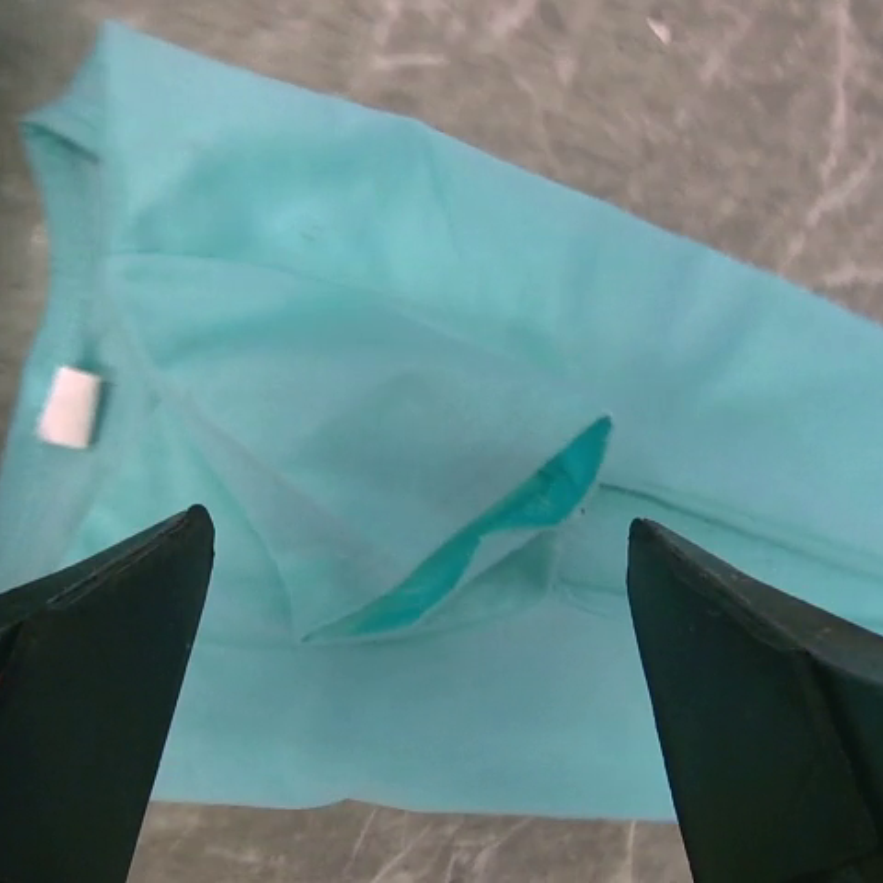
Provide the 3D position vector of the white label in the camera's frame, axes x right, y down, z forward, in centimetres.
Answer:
(-12.5, -1.2, 23.8)
